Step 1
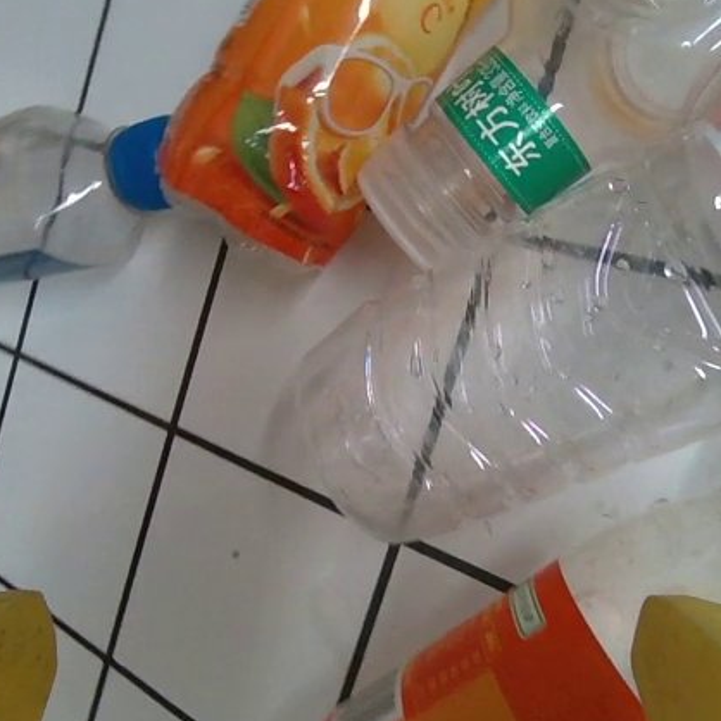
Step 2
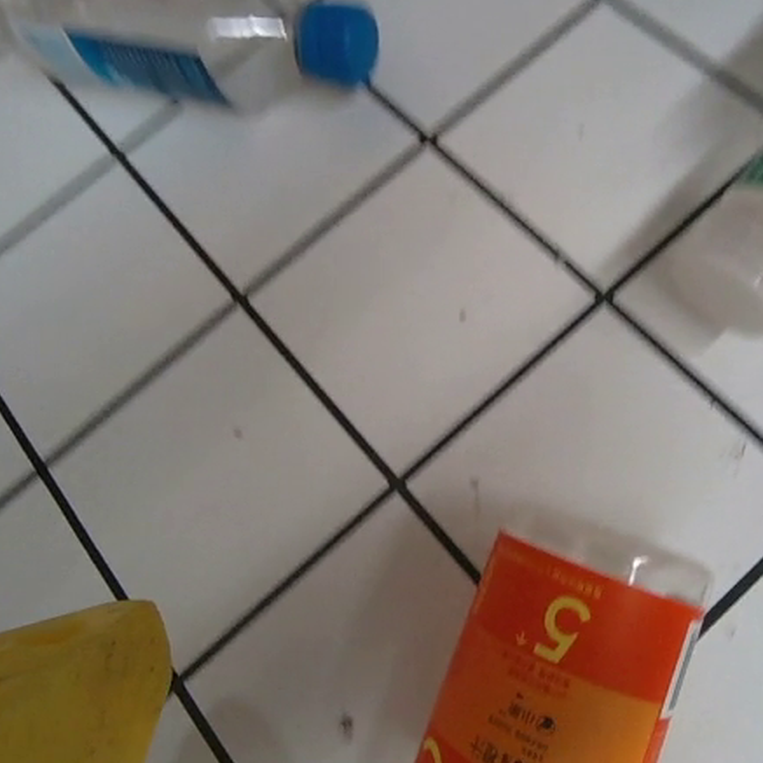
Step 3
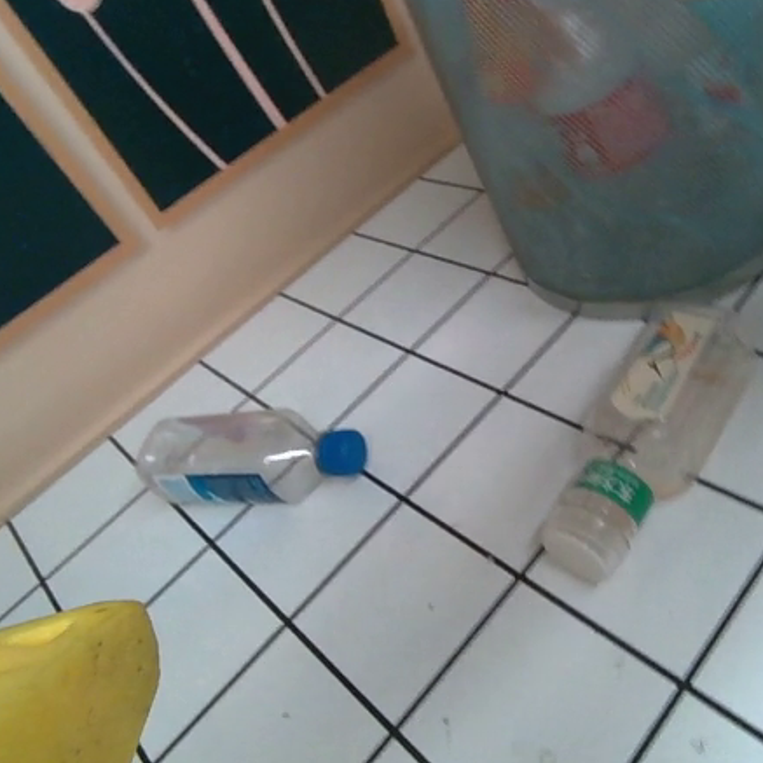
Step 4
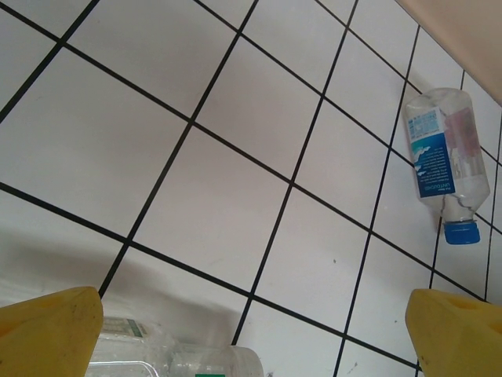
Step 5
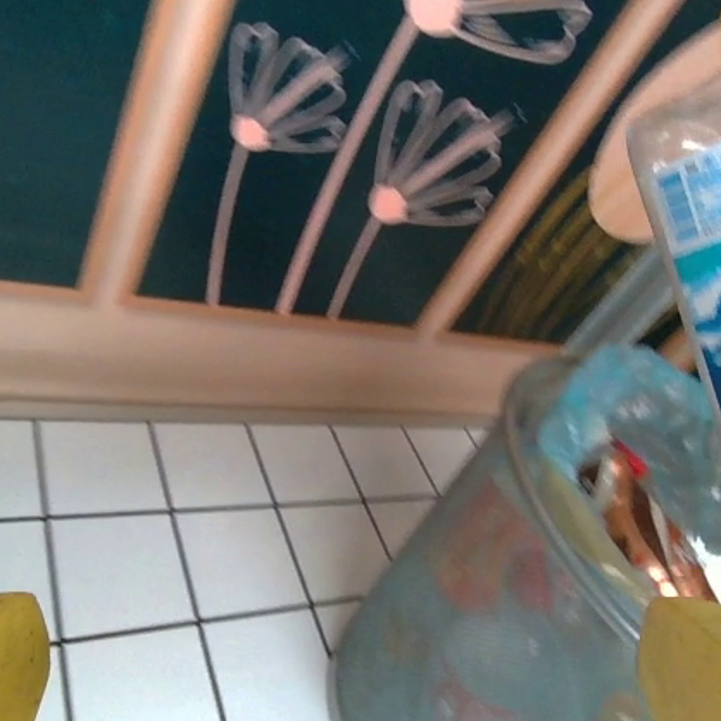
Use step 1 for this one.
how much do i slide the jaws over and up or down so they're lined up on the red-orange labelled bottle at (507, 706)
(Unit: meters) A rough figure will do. Move 0.03 metres right and 0.05 metres down.
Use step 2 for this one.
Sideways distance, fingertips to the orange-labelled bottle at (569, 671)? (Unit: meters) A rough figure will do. It comes to 0.02 metres right.
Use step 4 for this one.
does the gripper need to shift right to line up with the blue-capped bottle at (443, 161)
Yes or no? yes
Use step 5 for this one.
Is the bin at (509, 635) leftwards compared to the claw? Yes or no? no
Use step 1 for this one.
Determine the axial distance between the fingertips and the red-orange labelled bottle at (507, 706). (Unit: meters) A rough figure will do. Something like 0.03 metres.
